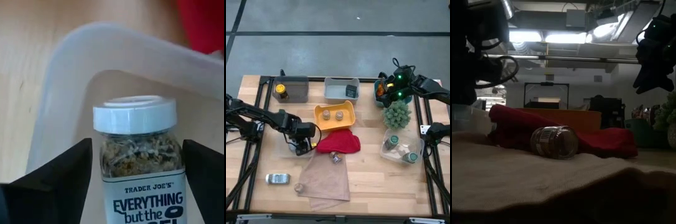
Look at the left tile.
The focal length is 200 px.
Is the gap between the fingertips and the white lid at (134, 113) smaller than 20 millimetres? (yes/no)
no
